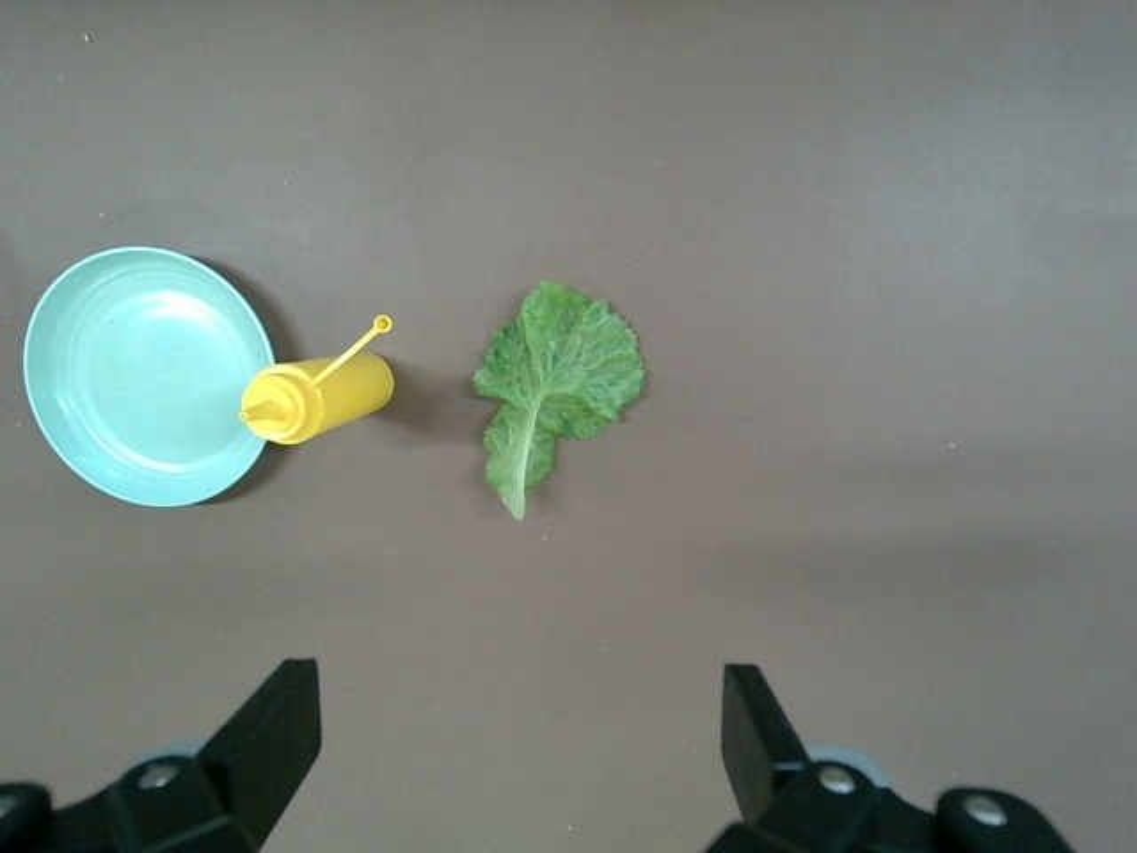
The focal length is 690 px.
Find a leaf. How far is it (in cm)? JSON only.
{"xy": [562, 368], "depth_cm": 51.2}
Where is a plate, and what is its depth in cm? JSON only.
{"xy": [144, 347], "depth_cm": 53.4}
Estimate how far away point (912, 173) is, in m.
0.49
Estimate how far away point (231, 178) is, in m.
0.52
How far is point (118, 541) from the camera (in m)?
0.57
